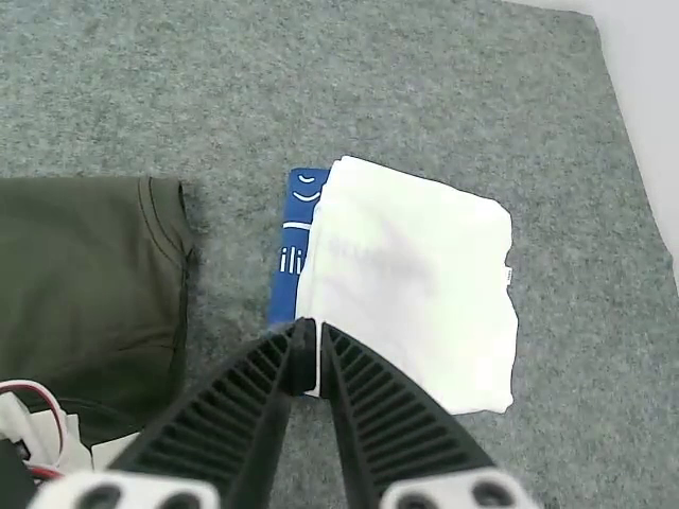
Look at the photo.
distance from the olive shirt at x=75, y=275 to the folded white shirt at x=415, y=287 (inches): 8.8
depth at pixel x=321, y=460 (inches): 12.9
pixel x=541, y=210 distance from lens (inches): 17.9
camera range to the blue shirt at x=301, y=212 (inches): 13.8
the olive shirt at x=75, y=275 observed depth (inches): 12.5
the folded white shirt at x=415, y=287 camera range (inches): 12.6
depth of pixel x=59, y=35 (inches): 14.4
